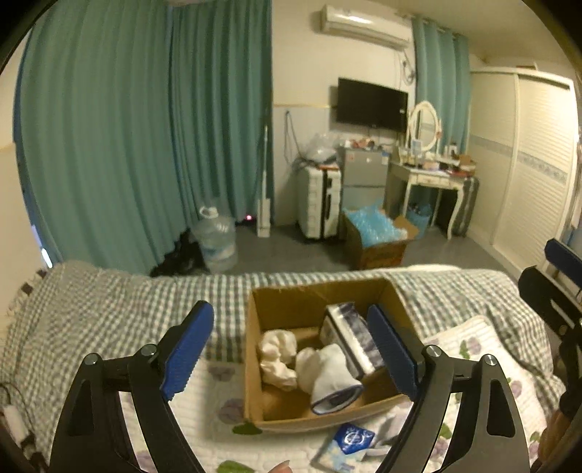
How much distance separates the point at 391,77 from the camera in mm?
1530

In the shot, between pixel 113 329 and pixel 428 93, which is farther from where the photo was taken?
pixel 428 93

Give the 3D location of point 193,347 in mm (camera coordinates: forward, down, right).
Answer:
(89, 48, -44)

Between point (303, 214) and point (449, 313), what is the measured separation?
5.159ft

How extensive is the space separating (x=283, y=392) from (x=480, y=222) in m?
2.573

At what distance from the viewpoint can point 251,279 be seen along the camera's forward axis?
1.580 feet

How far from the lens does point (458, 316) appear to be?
365 mm

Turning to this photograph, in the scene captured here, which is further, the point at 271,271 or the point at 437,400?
the point at 271,271

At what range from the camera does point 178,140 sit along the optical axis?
5.537ft

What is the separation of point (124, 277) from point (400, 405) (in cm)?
67.0

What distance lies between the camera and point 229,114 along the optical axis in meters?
1.693

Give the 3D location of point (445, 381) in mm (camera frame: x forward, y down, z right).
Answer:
(53, 49, 56)

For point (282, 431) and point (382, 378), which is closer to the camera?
point (282, 431)

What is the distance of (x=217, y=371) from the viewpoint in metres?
0.305

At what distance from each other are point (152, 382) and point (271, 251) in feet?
5.864

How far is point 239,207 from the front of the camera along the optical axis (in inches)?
84.90

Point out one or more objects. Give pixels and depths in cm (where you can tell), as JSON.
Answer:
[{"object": "cream cloth", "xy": [278, 355], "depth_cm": 27.6}, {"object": "brown cardboard box", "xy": [287, 306], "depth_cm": 33.1}, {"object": "small blue tissue packet", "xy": [349, 438]}, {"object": "water jug", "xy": [216, 244]}, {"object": "pale blue-white sock", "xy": [329, 375], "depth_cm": 21.7}, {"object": "floral quilt", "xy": [226, 437]}]

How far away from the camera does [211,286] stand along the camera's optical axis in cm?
45.8
